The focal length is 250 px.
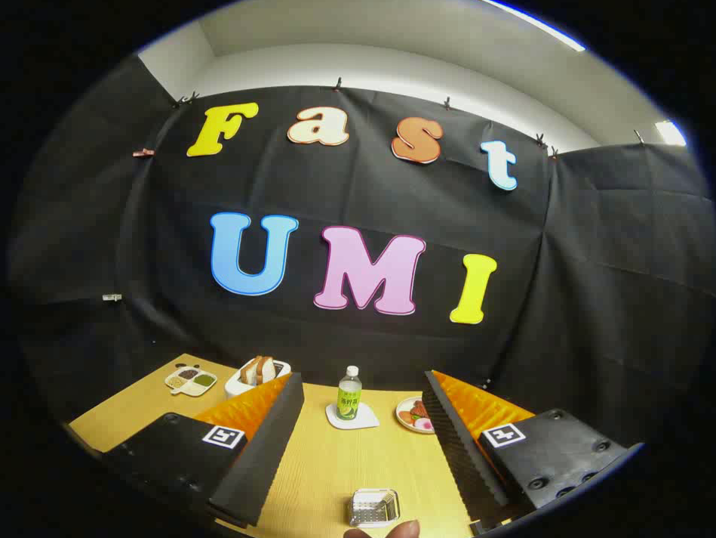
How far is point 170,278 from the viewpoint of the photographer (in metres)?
0.806

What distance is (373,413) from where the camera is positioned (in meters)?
0.612

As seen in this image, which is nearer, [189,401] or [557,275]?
[189,401]

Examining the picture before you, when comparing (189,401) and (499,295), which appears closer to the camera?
(189,401)

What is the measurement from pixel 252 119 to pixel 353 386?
1.172 metres

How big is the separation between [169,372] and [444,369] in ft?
3.541

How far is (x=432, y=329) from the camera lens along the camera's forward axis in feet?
2.808

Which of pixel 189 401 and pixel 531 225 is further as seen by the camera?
pixel 531 225

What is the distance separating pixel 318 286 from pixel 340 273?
91 mm

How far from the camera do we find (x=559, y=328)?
28.48 inches

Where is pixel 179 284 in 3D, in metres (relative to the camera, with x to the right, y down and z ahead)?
(-0.724, 0.062, 0.809)

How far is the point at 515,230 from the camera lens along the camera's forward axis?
85.9 centimetres

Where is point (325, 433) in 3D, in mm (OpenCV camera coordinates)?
(-91, 495, 512)

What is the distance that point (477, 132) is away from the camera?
2.732ft

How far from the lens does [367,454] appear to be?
43.1 cm

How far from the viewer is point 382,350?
851 millimetres

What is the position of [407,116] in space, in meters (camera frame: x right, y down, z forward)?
(0.194, -0.716, 0.814)

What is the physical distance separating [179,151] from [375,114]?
887 mm

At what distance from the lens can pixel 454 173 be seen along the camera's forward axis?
32.83 inches

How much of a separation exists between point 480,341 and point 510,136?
1091 millimetres

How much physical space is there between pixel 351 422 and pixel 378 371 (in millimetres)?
310
